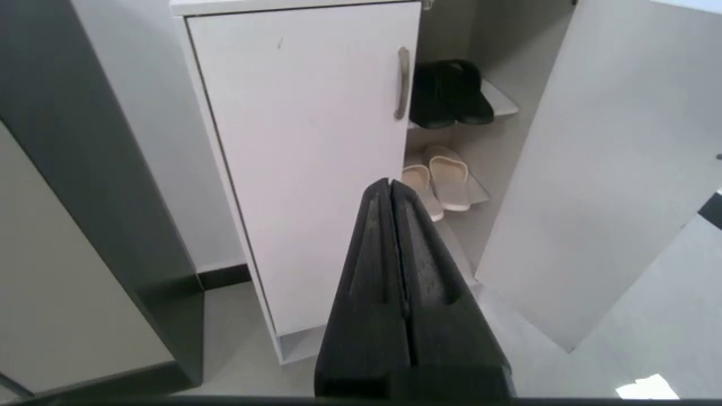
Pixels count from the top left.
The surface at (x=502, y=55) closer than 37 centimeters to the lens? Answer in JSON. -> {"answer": false}
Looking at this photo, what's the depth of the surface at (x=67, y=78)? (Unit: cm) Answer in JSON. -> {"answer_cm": 50.5}
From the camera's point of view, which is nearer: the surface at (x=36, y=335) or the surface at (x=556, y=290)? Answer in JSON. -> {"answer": "surface at (x=36, y=335)"}
